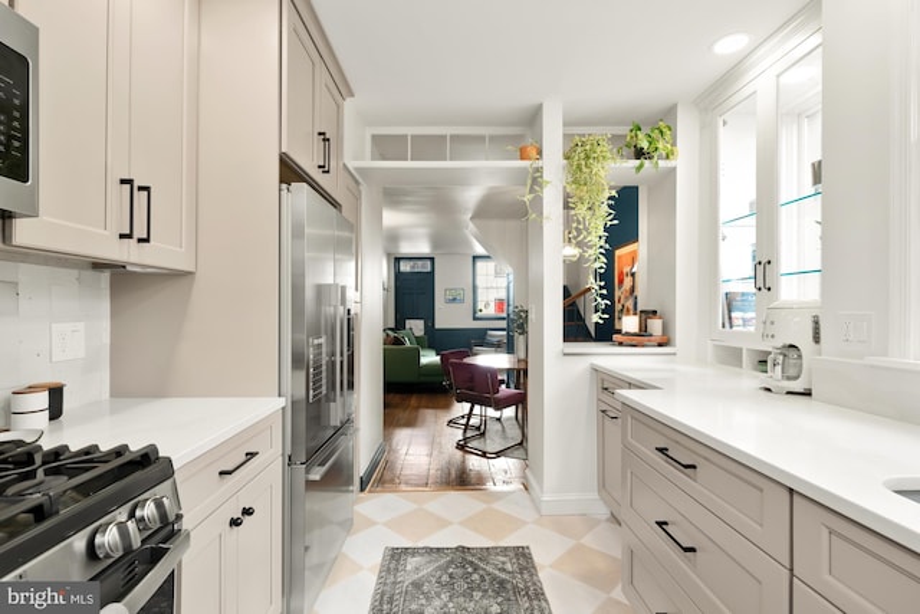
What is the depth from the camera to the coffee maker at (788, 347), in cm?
175.2
